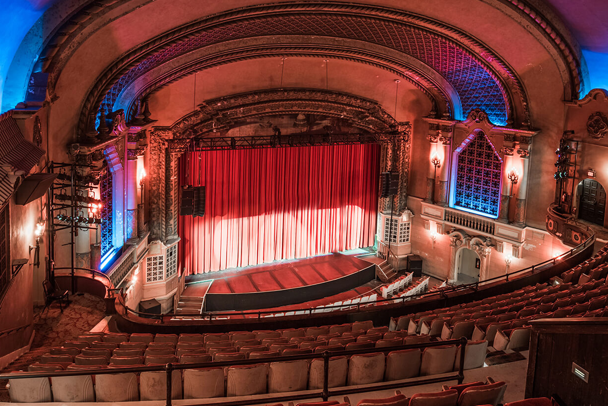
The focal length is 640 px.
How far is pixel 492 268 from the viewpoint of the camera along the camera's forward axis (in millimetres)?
19574

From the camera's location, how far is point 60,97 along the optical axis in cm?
1244

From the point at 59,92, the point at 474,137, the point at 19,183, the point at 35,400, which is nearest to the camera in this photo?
the point at 35,400

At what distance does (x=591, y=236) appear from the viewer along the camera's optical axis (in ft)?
48.1

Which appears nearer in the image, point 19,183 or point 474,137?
point 19,183

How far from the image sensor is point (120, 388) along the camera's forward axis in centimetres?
615

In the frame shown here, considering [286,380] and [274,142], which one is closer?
[286,380]

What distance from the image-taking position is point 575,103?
53.6 ft

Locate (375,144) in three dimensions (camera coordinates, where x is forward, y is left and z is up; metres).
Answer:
(21.90, -2.46, 1.99)

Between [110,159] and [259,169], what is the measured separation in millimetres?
6017

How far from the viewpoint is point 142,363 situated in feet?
22.4

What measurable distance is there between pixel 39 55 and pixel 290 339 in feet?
21.5

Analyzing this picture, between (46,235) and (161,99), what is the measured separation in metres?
6.10

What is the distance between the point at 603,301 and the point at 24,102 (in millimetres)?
9275

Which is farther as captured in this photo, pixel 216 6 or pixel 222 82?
pixel 222 82

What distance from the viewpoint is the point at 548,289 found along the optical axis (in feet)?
35.0

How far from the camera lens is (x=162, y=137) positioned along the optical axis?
56.9ft

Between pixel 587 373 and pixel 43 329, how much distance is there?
894 centimetres

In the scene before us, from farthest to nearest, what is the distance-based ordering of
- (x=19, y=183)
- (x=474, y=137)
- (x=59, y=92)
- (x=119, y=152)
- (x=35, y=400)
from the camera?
1. (x=474, y=137)
2. (x=119, y=152)
3. (x=59, y=92)
4. (x=19, y=183)
5. (x=35, y=400)

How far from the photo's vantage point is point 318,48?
58.0 feet

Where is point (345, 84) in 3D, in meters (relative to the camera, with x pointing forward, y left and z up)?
(19.98, -1.30, 3.67)

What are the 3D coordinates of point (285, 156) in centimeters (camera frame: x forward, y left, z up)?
(2075, 59, 149)

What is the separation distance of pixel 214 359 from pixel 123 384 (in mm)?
1012
